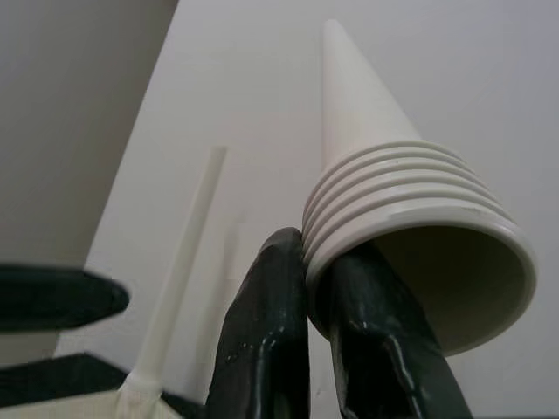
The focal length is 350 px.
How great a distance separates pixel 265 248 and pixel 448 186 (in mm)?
38

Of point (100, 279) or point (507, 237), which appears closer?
point (507, 237)

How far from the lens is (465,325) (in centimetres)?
8.1

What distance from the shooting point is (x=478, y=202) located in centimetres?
6.7

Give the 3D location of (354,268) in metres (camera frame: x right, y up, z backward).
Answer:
(0.013, -0.011, -0.062)

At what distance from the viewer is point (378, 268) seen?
6.2 centimetres

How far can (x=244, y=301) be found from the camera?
0.065 metres

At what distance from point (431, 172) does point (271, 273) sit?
3.8 centimetres

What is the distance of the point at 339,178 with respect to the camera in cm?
7.9

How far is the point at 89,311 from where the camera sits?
162 millimetres

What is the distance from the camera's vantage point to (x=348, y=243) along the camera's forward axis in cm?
6.6

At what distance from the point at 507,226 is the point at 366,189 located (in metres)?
0.026

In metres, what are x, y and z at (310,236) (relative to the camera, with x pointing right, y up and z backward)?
(0.007, -0.007, -0.076)

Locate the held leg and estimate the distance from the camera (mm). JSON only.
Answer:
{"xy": [385, 166], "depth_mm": 73}

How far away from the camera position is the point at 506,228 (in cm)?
6.4

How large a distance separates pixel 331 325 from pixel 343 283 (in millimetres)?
10

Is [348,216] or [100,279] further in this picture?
[100,279]
